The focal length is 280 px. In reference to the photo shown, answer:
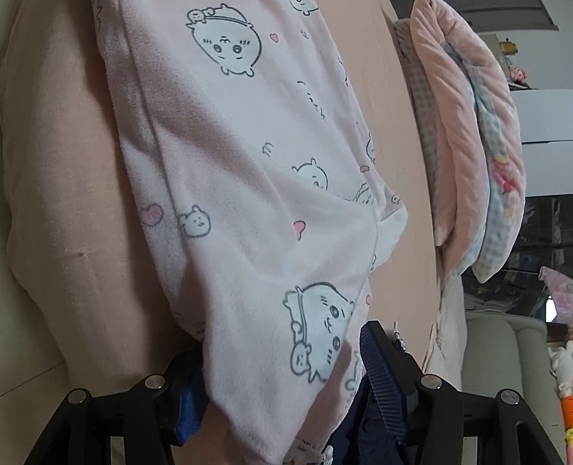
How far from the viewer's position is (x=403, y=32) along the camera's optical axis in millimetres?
773

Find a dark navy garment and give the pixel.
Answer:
(369, 460)

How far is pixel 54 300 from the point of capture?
66mm

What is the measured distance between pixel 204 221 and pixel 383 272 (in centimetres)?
28.1

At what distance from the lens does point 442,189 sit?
2.438ft

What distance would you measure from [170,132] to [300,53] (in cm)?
12.2

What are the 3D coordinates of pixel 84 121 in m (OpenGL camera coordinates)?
(-0.074, 0.042, -0.079)

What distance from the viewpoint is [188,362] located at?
0.283 feet

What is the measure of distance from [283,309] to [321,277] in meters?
0.03

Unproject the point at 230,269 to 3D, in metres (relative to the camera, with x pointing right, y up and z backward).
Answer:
(-0.018, -0.012, -0.090)

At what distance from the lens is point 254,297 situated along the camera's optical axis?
3.58 inches

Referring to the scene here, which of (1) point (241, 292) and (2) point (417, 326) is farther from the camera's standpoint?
(2) point (417, 326)

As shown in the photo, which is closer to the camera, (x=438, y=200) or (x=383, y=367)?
(x=383, y=367)

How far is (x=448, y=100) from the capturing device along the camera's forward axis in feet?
2.19

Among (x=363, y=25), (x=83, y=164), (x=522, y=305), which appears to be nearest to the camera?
(x=83, y=164)

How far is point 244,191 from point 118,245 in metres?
0.05

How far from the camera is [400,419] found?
2.47 inches

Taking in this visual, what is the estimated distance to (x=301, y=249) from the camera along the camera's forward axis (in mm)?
116
